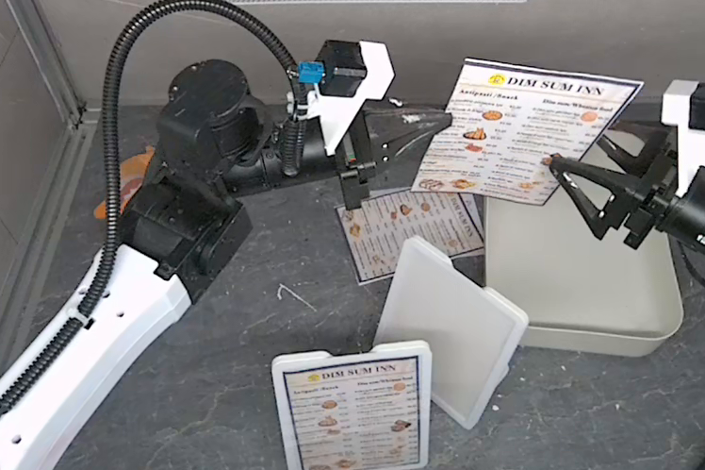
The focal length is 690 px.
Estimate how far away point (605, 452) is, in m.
0.854
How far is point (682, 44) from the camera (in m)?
1.177
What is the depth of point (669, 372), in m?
0.920
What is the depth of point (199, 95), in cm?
48.2
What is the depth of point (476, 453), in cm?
85.3
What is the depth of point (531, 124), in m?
0.581
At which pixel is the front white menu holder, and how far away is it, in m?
(368, 411), 0.763 m
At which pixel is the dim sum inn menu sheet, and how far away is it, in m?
(360, 416), 0.767 m
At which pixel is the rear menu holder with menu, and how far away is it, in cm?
(474, 331), 75.2 cm
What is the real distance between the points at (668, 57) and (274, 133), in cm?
90.7
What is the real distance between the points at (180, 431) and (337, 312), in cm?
25.6
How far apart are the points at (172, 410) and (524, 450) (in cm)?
45.0
